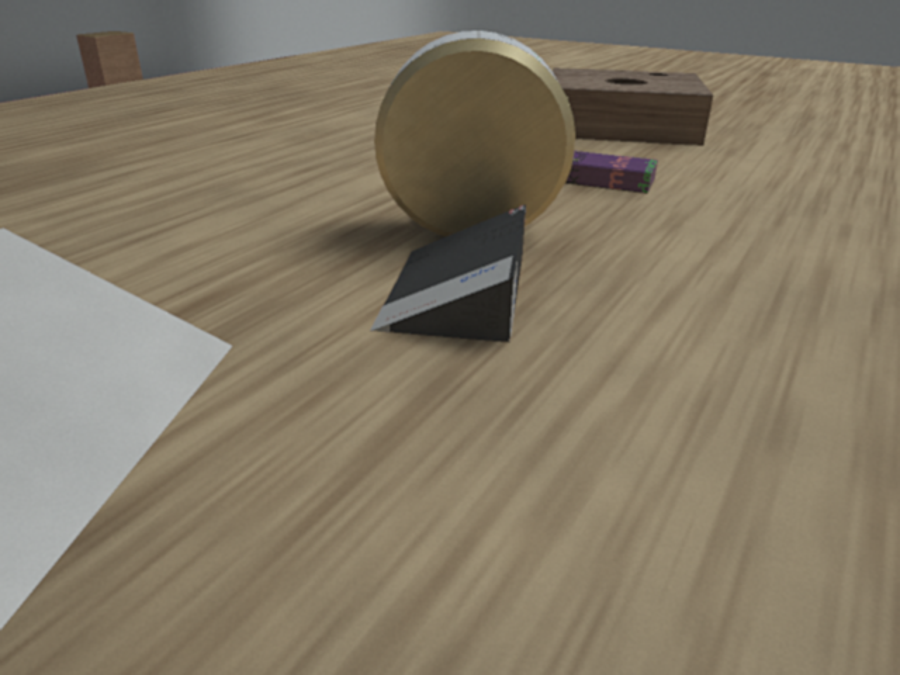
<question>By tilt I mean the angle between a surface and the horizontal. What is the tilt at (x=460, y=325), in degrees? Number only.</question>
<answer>90</answer>
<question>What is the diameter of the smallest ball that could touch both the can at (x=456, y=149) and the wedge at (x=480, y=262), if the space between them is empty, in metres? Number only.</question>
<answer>0.011</answer>
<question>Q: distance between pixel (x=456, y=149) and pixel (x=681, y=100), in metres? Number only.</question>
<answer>0.240</answer>
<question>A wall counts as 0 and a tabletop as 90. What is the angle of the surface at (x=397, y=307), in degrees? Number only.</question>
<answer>63</answer>
